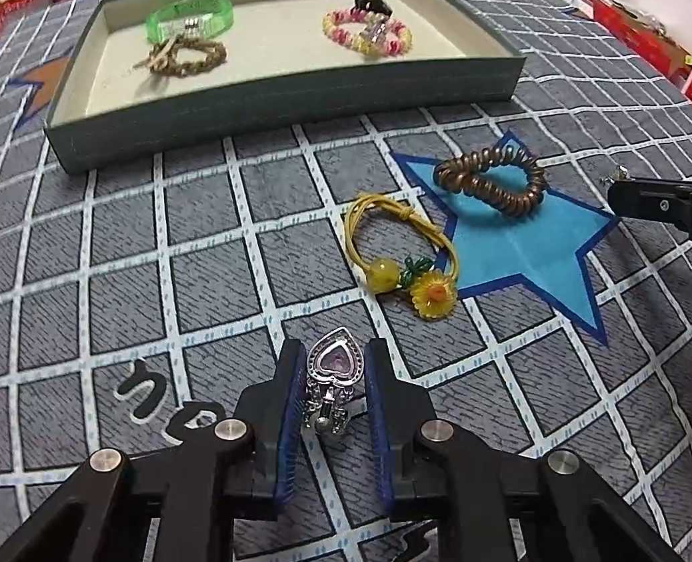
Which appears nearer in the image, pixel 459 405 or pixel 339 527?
pixel 339 527

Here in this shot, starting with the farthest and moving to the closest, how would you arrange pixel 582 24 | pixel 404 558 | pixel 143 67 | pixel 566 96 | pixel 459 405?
pixel 582 24, pixel 566 96, pixel 143 67, pixel 459 405, pixel 404 558

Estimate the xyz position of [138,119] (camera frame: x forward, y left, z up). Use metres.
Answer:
(0.175, 0.104, 0.079)

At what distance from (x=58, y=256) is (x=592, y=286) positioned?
256mm

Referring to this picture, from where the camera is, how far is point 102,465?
0.063 m

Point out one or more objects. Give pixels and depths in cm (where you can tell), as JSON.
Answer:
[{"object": "brown bracelet", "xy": [187, 57]}, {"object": "flower", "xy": [434, 295], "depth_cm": 15.9}, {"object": "green-walled tray", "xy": [292, 107], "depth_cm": 20.4}, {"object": "silver heart-shaped clip", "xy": [333, 379], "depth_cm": 13.3}, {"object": "pink-yellow bead bracelet", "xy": [367, 32]}, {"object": "green bangle", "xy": [188, 9]}]

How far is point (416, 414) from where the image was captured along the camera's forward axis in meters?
0.089

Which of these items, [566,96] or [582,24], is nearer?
[566,96]

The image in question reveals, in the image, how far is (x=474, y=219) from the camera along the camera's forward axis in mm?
190

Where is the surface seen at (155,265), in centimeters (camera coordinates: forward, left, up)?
(16.3, 8.1, 0.5)

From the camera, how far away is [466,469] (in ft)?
0.228

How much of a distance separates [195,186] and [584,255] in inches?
7.77

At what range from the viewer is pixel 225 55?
0.794 ft

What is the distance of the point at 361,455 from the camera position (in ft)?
0.432

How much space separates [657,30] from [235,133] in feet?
6.397

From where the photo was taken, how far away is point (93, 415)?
0.128 meters

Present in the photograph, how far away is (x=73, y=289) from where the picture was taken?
0.153 m

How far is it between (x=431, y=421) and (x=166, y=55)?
275 millimetres
